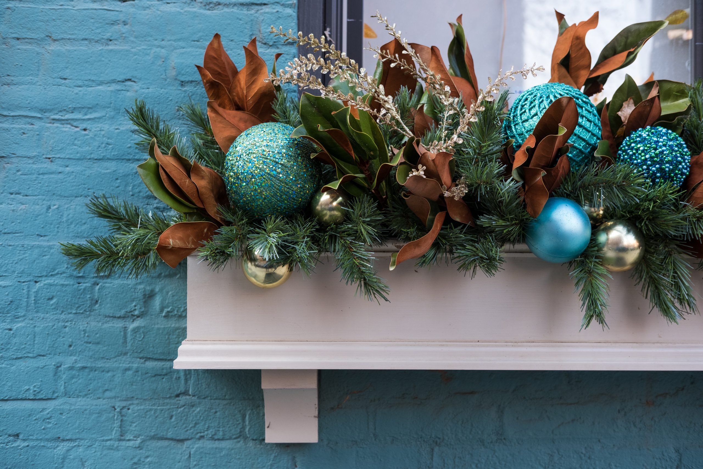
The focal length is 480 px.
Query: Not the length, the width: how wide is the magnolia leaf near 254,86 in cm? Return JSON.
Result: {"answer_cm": 7.1}
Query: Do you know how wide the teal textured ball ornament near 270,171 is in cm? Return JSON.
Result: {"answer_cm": 13.9}
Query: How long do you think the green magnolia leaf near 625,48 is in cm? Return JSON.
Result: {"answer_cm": 17.3}
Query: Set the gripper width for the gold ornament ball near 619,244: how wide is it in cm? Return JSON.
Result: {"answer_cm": 7.5}
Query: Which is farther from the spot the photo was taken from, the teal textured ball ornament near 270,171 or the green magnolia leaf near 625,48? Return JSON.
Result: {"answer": "green magnolia leaf"}
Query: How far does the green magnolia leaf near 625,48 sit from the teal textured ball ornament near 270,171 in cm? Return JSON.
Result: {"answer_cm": 66.0}
